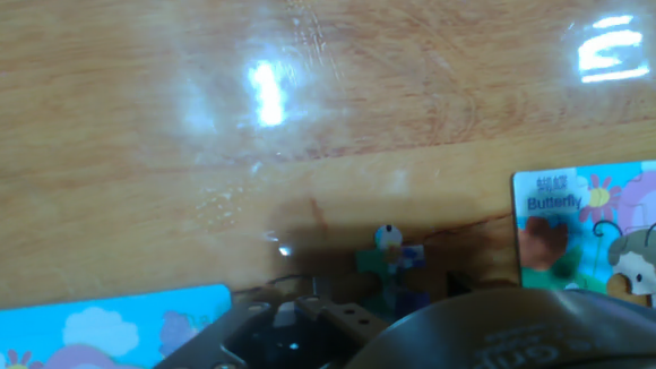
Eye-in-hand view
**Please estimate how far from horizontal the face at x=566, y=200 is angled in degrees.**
1°

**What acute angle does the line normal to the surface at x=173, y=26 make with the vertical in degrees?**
0°

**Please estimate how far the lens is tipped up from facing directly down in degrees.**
6°

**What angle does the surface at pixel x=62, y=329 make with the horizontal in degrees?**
2°

